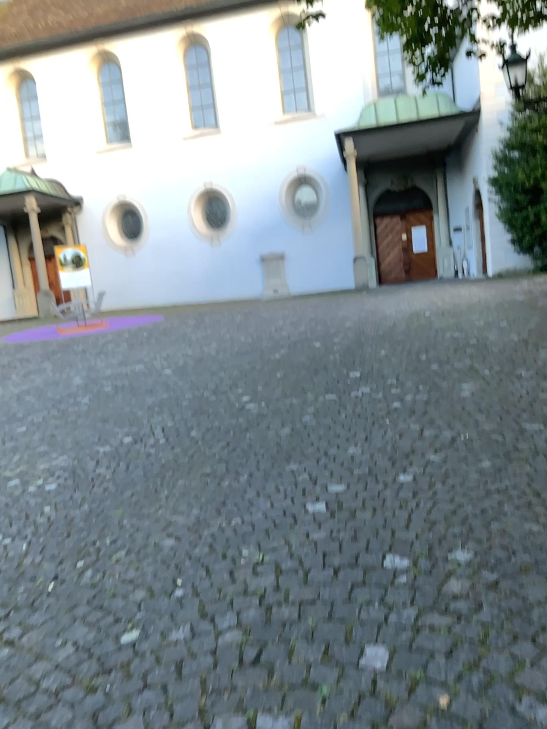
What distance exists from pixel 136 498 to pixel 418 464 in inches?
65.6

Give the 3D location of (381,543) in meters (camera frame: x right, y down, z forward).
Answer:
(0.48, 0.81, 2.65)

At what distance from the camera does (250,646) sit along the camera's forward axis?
2.07 m

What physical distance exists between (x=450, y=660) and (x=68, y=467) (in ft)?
10.5

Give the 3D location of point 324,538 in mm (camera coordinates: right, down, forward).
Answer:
(240, 831, 2789)

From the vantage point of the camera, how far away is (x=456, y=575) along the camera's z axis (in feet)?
7.61

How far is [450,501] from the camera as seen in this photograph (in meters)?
2.97

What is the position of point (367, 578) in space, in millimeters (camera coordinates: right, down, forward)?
(374, 871, 2398)

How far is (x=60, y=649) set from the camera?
7.22ft

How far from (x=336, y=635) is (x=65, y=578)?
52.3 inches

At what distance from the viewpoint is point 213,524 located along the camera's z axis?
3.12 m

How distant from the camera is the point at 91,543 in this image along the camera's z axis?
3061mm

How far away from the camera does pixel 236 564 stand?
8.73ft

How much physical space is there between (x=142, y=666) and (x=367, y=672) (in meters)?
0.75

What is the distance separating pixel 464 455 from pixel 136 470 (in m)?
2.13

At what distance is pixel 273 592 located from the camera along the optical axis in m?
2.39

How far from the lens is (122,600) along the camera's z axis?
248cm
